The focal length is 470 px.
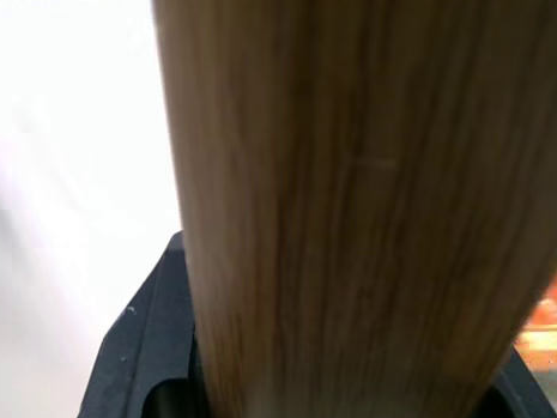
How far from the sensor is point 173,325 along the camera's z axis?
62 millimetres

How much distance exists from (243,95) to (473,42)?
1.8 centimetres

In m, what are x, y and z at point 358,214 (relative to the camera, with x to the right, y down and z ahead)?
(0.007, 0.000, 0.043)

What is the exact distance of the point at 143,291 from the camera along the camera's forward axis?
0.223 ft

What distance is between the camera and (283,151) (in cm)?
4.0

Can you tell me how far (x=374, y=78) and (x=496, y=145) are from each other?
0.012 m

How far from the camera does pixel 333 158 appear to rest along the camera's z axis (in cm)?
4.0

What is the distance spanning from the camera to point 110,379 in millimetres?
56

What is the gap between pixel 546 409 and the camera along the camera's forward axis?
0.064m

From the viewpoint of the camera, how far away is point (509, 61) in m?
0.036

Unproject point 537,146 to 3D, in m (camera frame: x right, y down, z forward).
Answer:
(0.021, -0.005, 0.040)

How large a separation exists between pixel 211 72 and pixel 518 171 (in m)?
0.027

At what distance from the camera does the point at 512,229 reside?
0.045m

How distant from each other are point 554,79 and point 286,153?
0.021 metres

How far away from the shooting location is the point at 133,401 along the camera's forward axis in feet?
0.178

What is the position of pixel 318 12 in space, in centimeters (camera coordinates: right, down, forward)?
(0.3, -1.4, 3.4)

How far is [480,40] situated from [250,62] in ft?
0.056
